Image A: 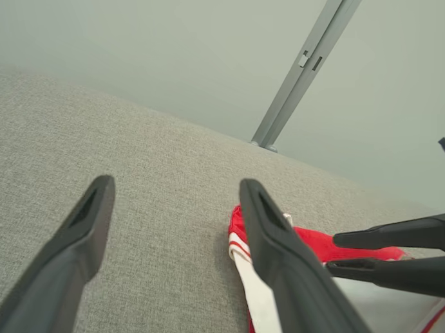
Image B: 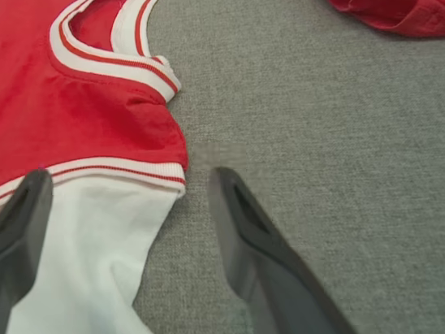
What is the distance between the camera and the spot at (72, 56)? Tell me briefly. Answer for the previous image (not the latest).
Depth: 71.6 cm.
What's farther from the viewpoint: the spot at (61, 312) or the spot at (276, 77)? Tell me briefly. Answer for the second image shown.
The spot at (276, 77), I'd say.
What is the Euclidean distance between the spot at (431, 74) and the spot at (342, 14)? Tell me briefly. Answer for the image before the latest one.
Straight line: 28.8 cm.
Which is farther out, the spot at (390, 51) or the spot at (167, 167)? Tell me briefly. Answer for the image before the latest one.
The spot at (390, 51) is deeper.
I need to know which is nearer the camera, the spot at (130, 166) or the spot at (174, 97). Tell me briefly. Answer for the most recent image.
Looks like the spot at (130, 166).
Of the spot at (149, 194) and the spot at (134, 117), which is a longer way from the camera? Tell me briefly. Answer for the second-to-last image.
the spot at (134, 117)
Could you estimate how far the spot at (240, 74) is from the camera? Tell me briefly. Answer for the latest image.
Approximately 21.3 cm.
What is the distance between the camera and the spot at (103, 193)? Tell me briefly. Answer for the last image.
I'd say 14.3 cm.
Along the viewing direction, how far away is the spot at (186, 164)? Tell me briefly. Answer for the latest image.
That's 16.8 cm.
